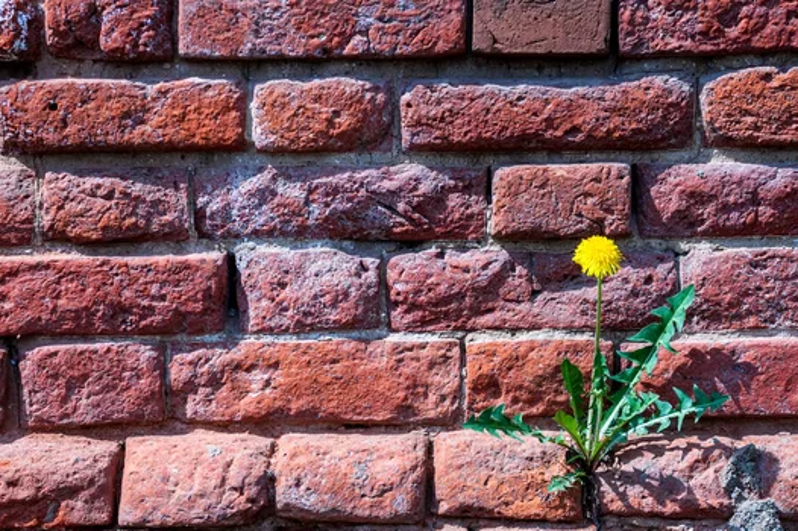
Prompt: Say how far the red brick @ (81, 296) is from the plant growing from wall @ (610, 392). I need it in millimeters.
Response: The distance is about 440mm.

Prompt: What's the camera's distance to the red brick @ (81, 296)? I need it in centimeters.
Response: About 112.1cm.

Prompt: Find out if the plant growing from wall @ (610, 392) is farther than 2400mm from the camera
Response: no

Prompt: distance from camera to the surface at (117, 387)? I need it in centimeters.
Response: It's 112.0cm away.

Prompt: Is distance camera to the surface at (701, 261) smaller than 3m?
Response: yes

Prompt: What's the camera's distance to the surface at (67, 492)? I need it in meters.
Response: Roughly 1.108m from the viewpoint.

